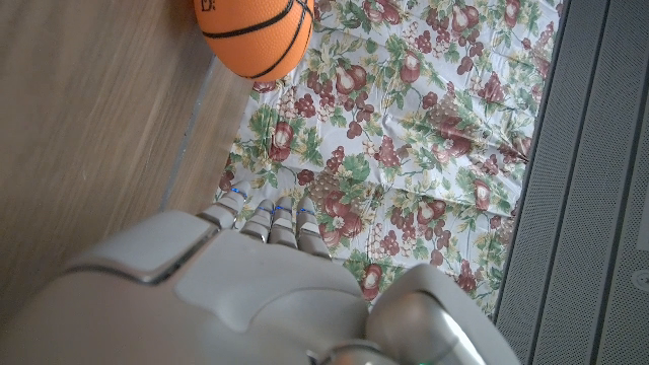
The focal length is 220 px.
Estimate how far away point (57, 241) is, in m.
0.149
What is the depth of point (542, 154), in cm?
115.1
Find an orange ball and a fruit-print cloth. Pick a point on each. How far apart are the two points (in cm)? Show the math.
Orange ball: pixel (258, 30), depth: about 18.9 cm
Fruit-print cloth: pixel (388, 131), depth: about 64.2 cm
Gap across the image: about 25.0 cm
Depth gap = 64.2 - 18.9 = 45.3 cm
Distance = sqrt(gap across the image^2 + depth gap^2) = sqrt(25.0^2 + 45.3^2) = 51.7 cm
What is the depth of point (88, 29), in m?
0.126
